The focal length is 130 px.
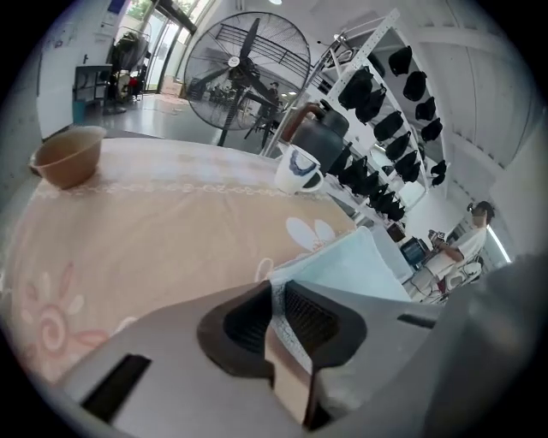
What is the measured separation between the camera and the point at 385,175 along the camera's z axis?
923mm

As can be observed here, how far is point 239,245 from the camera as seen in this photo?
0.146m

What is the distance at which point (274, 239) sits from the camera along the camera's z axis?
7.07 inches

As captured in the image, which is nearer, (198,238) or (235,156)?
(198,238)

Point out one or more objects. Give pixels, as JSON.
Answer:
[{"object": "large fan", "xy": [243, 64]}, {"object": "towel", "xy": [360, 265]}]

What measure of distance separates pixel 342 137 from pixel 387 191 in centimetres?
122.1

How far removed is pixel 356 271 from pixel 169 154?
0.407 meters

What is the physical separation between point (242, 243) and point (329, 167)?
32.7 cm

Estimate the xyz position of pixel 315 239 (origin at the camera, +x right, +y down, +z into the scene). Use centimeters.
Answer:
(7.2, 4.1, 22.6)

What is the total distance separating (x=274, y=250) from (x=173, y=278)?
0.117 m

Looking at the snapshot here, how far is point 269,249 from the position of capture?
162 millimetres

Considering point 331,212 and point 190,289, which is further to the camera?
point 331,212

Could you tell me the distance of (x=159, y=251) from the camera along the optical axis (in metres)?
0.094

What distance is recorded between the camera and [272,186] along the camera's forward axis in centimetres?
28.3

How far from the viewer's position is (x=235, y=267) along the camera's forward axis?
4.91 inches

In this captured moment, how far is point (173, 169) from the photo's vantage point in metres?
0.167

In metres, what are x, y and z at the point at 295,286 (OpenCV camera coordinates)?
(0.017, 0.057, 0.097)

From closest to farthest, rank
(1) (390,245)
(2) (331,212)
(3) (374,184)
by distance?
(2) (331,212)
(3) (374,184)
(1) (390,245)
